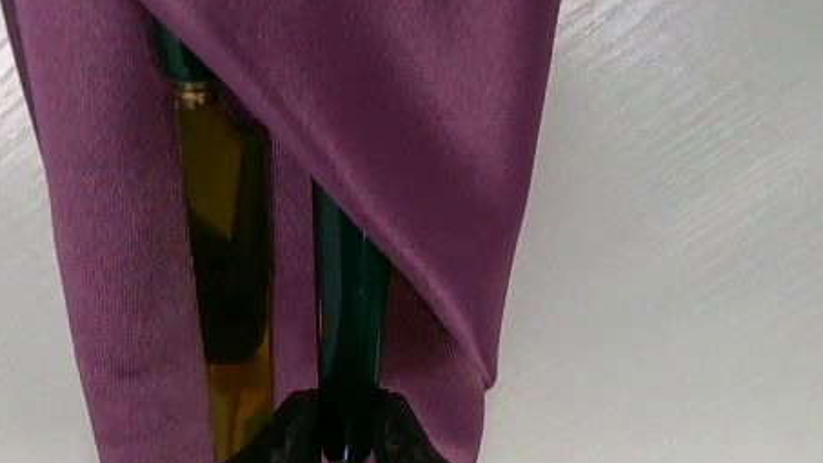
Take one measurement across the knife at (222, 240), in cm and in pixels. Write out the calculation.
Real size: about 1.5 cm
Endpoints: (191, 245), (270, 234)
Apparent size = sqrt((270 - 191)^2 + (245 - 234)^2) = 80 px
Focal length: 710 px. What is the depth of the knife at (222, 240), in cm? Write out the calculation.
Distance from the camera = focal length * real size / apparent size = 710 * 1.5 / 80 = 13.3 cm
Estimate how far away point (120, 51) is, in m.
0.101
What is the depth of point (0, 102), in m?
0.125
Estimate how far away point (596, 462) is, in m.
0.196
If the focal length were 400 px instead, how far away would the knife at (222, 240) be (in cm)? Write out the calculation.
Distance from the camera = focal length * real size / apparent size = 400 * 1.5 / 80 = 7.5 cm
